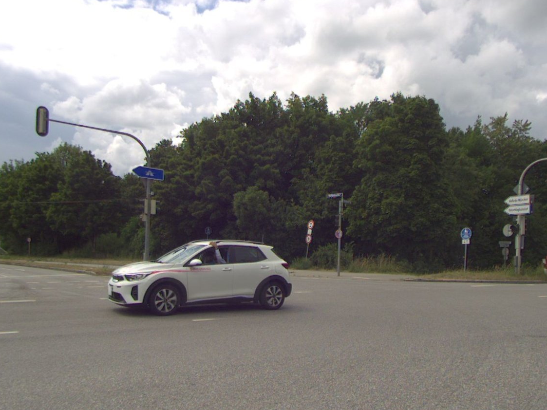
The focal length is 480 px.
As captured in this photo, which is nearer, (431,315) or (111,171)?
(431,315)

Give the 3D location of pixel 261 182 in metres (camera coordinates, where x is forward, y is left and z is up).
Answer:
(40.73, 1.11, 1.82)

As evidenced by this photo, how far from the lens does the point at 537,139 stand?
55043 millimetres

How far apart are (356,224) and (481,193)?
72.6 ft

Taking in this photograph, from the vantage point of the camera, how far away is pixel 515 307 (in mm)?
11340

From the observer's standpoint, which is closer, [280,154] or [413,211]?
[413,211]

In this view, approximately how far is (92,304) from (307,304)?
4752mm

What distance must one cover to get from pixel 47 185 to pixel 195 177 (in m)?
32.1

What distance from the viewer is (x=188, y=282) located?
956 cm

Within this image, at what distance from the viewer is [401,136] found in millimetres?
32074

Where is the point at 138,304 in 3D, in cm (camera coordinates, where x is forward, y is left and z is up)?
(1005, 292, -205)

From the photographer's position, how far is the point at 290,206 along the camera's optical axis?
37503 mm

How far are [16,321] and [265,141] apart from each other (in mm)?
40785

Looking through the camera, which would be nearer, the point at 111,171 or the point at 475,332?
the point at 475,332

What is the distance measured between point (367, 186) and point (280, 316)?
2476cm

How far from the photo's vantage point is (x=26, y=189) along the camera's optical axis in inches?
2403

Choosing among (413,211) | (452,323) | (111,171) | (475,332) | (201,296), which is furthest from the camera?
(111,171)

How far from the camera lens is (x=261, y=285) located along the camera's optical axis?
10474mm

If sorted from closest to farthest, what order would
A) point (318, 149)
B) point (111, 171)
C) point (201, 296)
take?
point (201, 296), point (318, 149), point (111, 171)

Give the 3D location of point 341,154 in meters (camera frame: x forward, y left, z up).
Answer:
(38.50, -5.24, 3.80)

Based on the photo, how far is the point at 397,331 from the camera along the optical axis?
783cm

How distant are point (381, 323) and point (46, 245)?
6550 cm

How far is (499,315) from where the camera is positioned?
10013 mm
